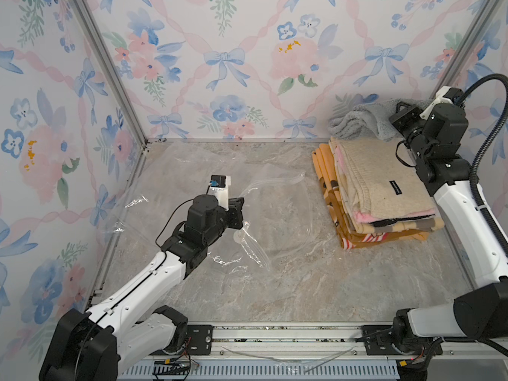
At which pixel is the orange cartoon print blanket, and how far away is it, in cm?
(333, 200), 100.4 cm
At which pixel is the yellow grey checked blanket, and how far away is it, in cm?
(416, 226), 87.5 cm
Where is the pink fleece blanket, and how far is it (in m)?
(349, 197), 0.876 m
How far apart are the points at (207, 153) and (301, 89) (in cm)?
46.8
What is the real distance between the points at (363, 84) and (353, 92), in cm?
4.6
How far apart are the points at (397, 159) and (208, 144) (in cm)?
79.0
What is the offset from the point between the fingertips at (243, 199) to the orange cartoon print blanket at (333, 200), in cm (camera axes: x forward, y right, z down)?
18.3, 31.2, 2.4
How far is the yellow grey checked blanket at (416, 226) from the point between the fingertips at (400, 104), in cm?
39.3
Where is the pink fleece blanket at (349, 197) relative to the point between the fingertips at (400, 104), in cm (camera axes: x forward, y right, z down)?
13.6, -9.1, 25.8
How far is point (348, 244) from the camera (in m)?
0.909
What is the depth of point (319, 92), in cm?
109.7
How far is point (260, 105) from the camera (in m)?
1.144
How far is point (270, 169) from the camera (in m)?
1.143
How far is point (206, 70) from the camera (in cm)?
102.0
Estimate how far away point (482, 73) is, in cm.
88.7
